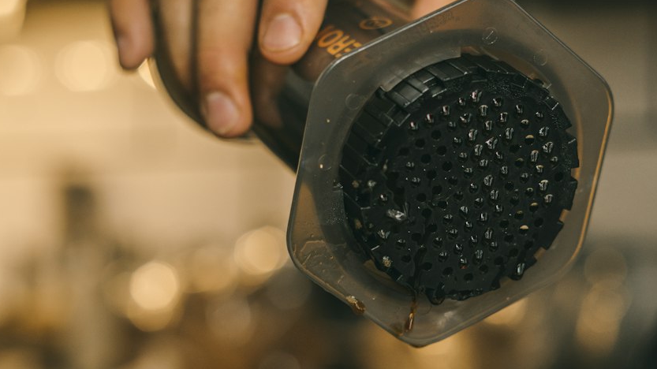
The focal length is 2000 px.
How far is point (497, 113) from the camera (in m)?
0.565
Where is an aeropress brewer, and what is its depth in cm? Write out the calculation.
Position in the image: (429, 153)
Opposite edges: (160, 54), (571, 259)
Size in pixels = sqrt((571 - 160)**2 + (259 - 54)**2) = 459 px
Real size ~ 13.1 cm
Depth = focal length * real size / size in pixels = 2000 * 13.1 / 459 = 57.1 cm
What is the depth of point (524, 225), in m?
0.582
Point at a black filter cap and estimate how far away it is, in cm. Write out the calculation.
Position in the image: (457, 177)
Opposite edges: (384, 272), (533, 78)
Size in pixels = sqrt((533 - 384)**2 + (272 - 78)**2) = 245 px
Real size ~ 6.9 cm
Depth = focal length * real size / size in pixels = 2000 * 6.9 / 245 = 56.3 cm
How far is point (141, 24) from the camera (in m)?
0.680
